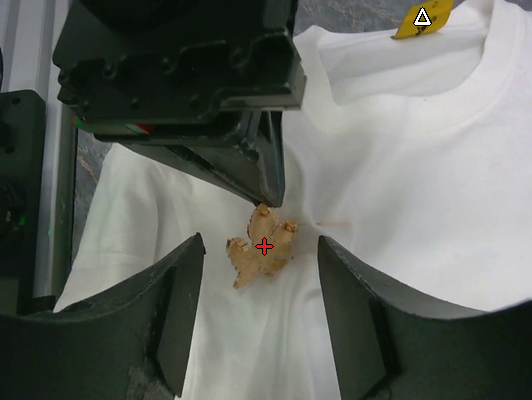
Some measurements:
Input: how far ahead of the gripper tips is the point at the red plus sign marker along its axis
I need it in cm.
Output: 1.1 centimeters
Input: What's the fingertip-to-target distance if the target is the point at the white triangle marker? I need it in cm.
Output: 19.3 centimeters
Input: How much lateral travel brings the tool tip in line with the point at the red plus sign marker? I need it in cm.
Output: 0.2 centimeters right
